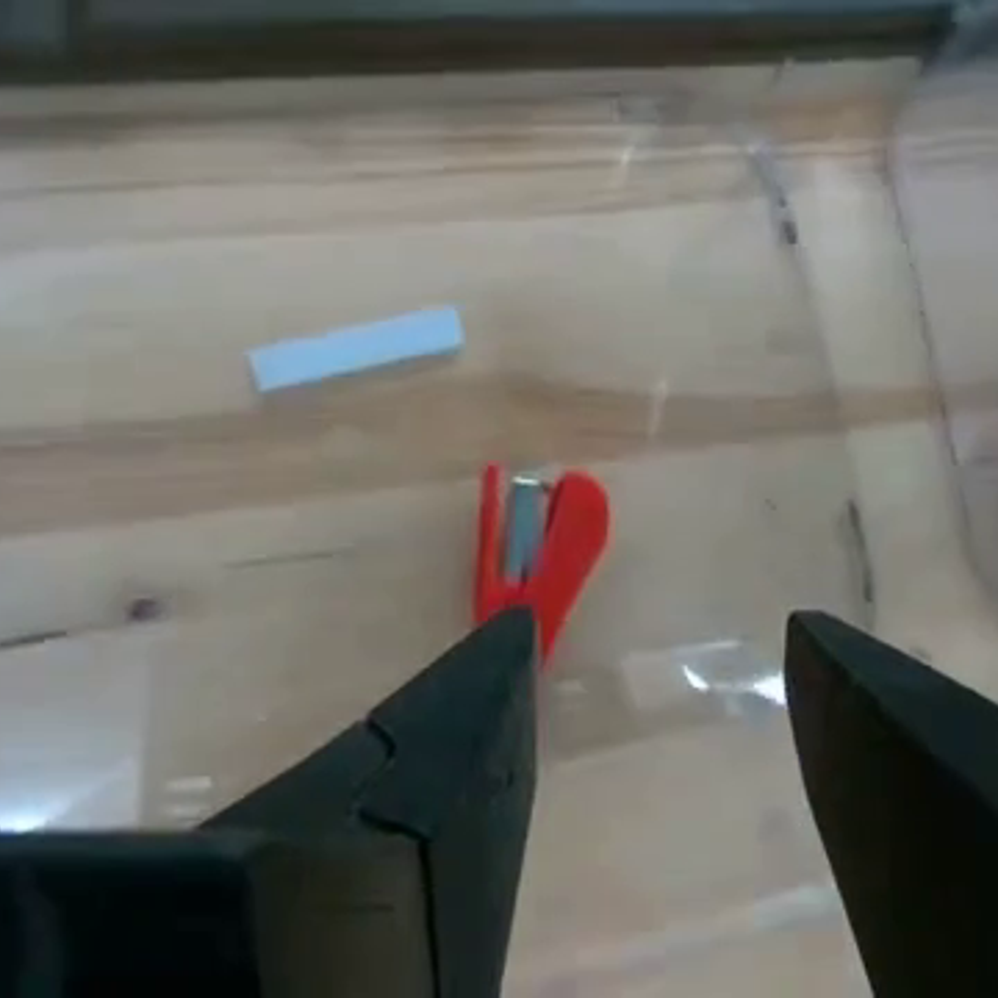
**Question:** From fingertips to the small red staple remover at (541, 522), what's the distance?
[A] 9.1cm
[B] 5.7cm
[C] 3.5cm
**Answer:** A

